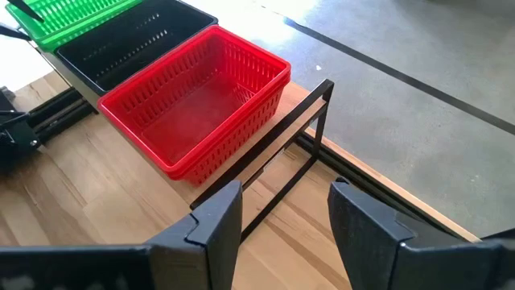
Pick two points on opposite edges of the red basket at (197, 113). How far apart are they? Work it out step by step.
Real size ~ 12.4 cm
Edges: (164, 55), (245, 141)
Size in pixels = sqrt((245 - 164)**2 + (141 - 55)**2) = 118 px
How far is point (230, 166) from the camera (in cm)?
26.6
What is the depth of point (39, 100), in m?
0.543
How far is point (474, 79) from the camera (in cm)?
172.5
